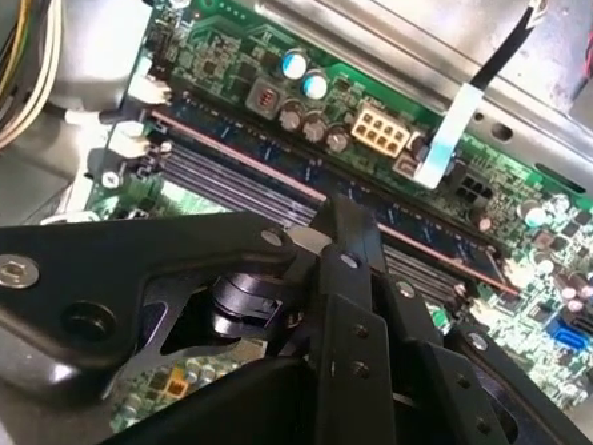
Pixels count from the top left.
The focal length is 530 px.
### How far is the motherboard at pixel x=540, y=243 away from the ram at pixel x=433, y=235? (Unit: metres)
0.053m

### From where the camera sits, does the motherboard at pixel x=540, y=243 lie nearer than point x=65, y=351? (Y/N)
N

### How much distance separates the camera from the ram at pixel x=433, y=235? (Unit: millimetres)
188mm

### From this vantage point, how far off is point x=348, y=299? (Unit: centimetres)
10.2cm

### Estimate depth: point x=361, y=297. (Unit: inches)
4.2in

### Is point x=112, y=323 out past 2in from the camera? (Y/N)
Y

